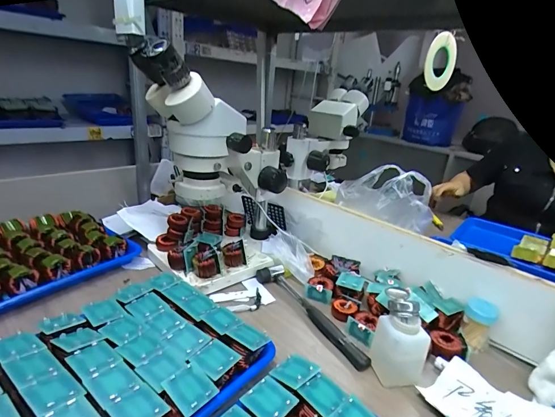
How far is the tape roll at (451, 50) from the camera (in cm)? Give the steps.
Opposite edges: (448, 31), (433, 91)
True size ≈ 16.6 cm
Apparent size = √((448 − 433)² + (91 − 31)²) = 62 px
Focal length ≈ 340 px
Depth = focal length × true size ÷ apparent size = 340 × 16.6 ÷ 62 = 91.0 cm
